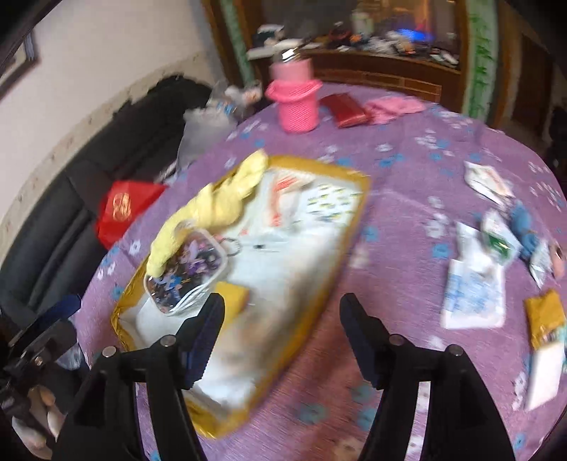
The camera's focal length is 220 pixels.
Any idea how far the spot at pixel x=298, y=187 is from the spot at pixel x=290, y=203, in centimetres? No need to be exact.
Straight line: 3 centimetres.

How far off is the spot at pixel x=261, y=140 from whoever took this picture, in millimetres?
Roughly 389 millimetres from the viewpoint.

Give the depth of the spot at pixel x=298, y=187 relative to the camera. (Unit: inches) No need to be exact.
The camera is 10 inches from the spot at pixel x=298, y=187.

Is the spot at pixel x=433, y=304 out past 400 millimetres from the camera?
Nope

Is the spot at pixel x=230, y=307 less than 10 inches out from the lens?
Yep

